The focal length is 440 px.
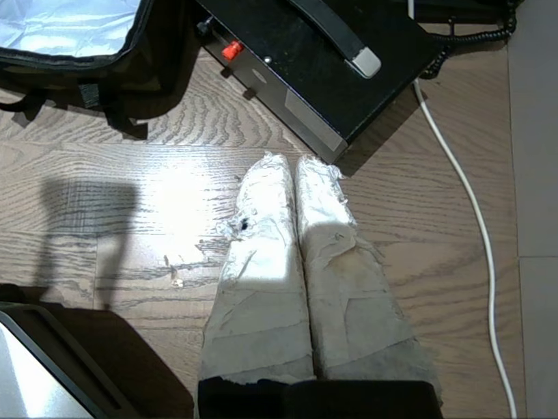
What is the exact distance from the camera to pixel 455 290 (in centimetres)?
66.1

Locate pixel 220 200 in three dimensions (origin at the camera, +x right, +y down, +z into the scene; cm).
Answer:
(-8.8, -1.3, 64.8)

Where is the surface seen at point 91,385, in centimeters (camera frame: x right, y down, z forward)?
(-21.5, 20.1, 49.4)

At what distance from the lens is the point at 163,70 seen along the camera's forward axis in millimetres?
605

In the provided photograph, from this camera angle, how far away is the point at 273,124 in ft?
2.179

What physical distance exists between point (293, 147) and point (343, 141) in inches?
5.99

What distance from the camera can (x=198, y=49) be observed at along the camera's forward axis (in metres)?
0.667

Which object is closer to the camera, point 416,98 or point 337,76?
point 337,76

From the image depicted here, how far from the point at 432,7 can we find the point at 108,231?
0.577m

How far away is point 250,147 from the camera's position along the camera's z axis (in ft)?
2.160

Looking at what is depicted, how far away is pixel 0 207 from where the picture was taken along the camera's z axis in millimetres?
625

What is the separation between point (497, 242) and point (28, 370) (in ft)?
2.064

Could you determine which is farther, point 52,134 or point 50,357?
point 52,134

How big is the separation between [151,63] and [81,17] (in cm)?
20.0

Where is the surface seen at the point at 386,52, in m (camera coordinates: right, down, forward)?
(0.125, -0.186, 0.524)

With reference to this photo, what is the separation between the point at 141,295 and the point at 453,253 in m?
0.458

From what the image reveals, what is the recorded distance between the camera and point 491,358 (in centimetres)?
65.8

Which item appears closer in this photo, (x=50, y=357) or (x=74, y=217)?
(x=50, y=357)

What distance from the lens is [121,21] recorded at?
0.655m

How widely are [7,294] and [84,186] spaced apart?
0.600ft

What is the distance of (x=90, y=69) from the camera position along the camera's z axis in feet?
1.639
